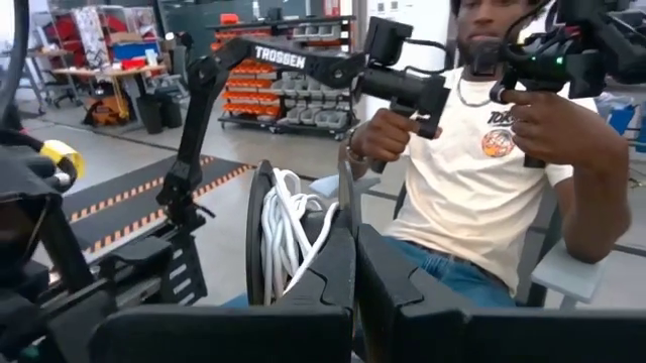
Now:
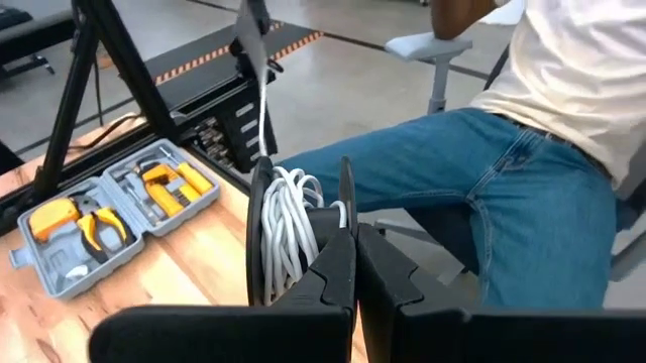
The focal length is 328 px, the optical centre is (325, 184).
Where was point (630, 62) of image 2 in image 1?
[491, 196]
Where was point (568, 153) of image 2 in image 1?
[470, 271]
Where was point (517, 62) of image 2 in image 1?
[414, 197]
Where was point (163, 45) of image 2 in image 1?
[82, 183]
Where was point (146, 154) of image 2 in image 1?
hidden
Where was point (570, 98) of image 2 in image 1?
[459, 225]
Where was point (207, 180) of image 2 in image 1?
hidden
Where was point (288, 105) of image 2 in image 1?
[217, 237]
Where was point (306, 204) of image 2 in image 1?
moved
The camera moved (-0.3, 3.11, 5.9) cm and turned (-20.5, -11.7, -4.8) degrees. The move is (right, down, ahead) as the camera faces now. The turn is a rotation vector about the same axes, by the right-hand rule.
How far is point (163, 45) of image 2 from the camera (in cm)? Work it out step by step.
In image 1: (82, 183)
Lens distortion: small
Corrected for the turn = (82, 183) rotated by (20.5, 11.7, 4.8) degrees = (166, 50)
Shift in y = 50 - 45 = 5 px, too small to triangulate
Depth ≈ 289.9 cm
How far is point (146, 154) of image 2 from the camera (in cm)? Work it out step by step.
In image 1: hidden, so can't triangulate
Depth ≈ 59.4 cm
